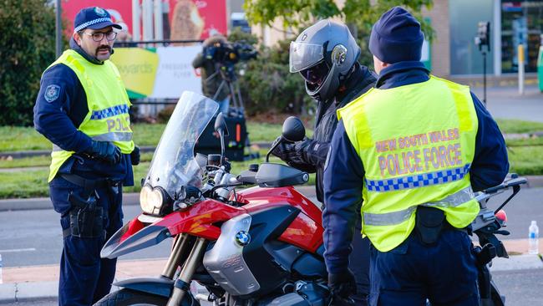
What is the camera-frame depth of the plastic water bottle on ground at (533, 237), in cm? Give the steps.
Opposite edges: (533, 220), (533, 254)
Actual size across the line of sight ≈ 26.8 cm
Size in the image = 254 − 220 = 34 px
Focal length ≈ 1850 px
Distance = focal length × actual size ÷ size in the image = 1850 × 26.8 ÷ 34 = 1458.2 cm
